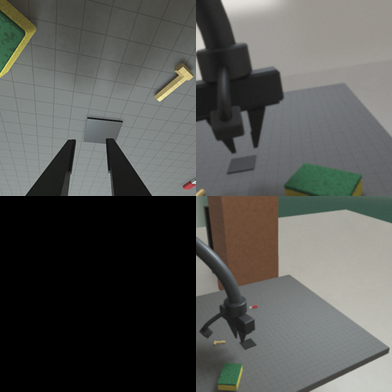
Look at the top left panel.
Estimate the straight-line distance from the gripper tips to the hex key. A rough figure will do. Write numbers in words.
ten centimetres

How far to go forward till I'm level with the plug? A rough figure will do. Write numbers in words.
five centimetres

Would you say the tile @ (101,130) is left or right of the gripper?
right

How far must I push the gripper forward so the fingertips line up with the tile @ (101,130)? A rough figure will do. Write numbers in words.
five centimetres

